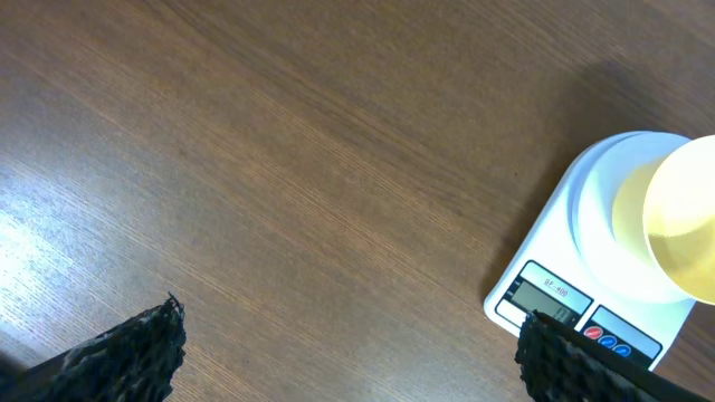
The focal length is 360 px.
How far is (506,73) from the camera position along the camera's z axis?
33.6cm

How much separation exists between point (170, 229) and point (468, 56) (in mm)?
310

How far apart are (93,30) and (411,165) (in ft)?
1.002

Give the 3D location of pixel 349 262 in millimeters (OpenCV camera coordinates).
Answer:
(-8, 54, 321)

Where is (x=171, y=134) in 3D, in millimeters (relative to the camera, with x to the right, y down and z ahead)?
(-164, -59, 316)

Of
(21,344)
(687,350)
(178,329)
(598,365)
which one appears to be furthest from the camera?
(687,350)

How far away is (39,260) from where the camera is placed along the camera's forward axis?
1.003ft

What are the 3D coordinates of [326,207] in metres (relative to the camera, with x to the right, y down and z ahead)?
(-0.028, 0.005, 0.321)

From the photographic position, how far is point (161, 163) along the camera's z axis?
12.39 inches

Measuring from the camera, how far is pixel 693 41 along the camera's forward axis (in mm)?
349

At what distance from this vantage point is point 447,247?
326 millimetres

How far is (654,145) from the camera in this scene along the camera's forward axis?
300 mm

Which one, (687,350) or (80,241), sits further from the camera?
(687,350)

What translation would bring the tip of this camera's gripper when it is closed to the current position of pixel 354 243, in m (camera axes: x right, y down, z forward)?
(-0.002, 0.004, 0.226)

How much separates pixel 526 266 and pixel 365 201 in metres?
0.148

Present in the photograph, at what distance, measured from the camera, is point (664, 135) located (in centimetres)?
30.3

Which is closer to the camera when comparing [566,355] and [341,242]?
[566,355]

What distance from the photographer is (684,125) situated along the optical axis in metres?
0.345

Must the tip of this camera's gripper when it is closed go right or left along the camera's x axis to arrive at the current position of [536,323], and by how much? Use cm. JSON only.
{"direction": "right", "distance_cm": 4.7}

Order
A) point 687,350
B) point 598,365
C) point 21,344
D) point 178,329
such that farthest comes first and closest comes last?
point 687,350 → point 21,344 → point 178,329 → point 598,365

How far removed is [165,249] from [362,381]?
0.206m

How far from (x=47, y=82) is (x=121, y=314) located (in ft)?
0.694

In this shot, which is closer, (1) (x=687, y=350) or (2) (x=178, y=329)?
(2) (x=178, y=329)

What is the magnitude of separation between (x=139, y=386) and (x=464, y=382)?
1.005ft

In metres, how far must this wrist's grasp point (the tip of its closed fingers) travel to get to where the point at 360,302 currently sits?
0.231

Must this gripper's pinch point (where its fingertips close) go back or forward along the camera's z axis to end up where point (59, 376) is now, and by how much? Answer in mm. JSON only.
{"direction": "back", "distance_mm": 36}

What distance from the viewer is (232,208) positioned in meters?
0.317
